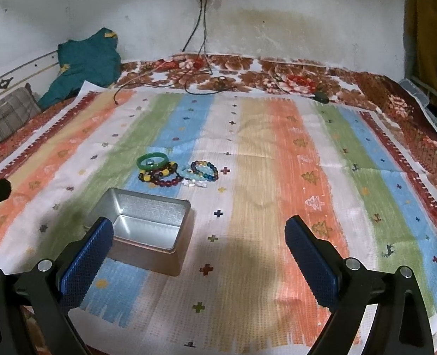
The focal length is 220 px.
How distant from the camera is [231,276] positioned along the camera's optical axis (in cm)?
28.7

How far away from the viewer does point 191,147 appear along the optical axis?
0.531 metres

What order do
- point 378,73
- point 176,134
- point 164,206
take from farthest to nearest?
point 378,73 > point 176,134 > point 164,206

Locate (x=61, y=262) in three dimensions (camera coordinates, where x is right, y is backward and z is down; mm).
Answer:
(-61, -65, 35)

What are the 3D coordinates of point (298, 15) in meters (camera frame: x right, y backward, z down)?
(0.431, -0.820, -0.804)

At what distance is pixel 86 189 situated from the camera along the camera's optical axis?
1.330 ft

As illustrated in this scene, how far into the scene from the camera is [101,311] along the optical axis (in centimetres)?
21.7

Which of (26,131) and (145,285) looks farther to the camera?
(26,131)

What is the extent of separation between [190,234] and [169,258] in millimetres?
76

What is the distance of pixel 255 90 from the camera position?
83.9 centimetres

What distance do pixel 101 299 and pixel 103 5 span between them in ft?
4.752

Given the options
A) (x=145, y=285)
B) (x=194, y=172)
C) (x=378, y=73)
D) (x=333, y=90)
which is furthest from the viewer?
(x=378, y=73)

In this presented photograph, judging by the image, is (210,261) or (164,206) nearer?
(210,261)

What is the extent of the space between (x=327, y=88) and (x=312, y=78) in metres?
0.094

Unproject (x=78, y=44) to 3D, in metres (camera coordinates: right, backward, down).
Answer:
(-0.844, -0.931, -0.801)

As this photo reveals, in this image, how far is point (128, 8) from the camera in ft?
2.876

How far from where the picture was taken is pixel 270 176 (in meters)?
0.454

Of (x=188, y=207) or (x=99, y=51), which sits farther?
(x=99, y=51)

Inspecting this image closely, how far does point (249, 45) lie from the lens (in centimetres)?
97.4

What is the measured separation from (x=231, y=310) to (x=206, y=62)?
1.090 metres

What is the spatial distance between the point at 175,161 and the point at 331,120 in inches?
21.86

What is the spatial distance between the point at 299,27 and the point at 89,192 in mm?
1156

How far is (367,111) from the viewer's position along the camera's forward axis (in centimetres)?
76.5
